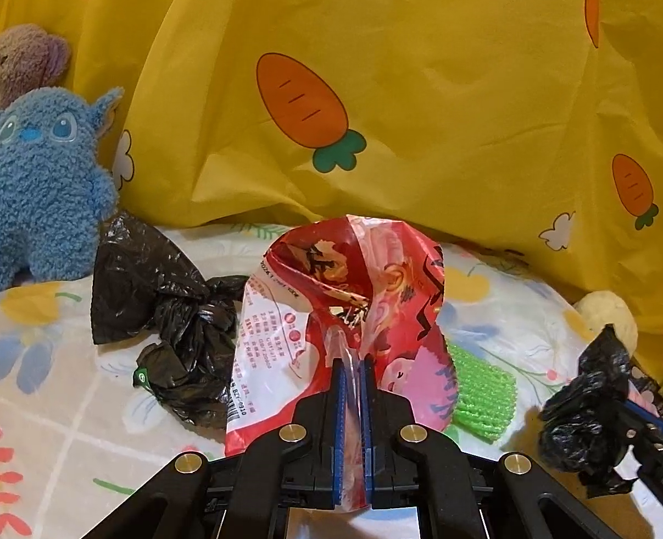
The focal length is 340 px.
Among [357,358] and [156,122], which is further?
[156,122]

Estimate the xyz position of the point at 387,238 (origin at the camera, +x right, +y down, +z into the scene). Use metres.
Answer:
(0.026, -0.015, 0.155)

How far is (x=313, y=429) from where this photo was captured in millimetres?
81

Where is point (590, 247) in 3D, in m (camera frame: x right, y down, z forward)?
(0.426, -0.042, 0.433)

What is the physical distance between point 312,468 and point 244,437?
7.3 cm

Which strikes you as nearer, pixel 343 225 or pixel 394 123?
pixel 343 225

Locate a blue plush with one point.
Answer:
(27, 189)

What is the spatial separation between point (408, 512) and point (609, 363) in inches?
5.92

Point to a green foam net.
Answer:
[478,393]

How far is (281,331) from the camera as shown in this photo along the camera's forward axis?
0.156m

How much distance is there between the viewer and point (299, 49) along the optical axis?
0.313 m

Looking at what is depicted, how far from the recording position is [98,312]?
18.4 centimetres

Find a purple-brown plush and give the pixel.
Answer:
(0,69)

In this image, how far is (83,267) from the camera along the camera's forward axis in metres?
0.243

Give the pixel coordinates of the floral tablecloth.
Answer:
(27, 431)

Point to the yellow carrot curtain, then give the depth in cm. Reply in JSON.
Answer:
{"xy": [412, 101], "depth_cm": 32.6}

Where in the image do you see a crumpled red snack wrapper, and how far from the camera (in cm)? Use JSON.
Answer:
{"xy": [357, 287], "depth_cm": 15.8}

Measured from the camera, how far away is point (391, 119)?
0.349 m

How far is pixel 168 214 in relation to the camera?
31.2 cm

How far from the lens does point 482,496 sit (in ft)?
0.198

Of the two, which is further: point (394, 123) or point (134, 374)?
point (394, 123)

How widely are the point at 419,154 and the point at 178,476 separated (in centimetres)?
36.9

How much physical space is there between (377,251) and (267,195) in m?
0.240
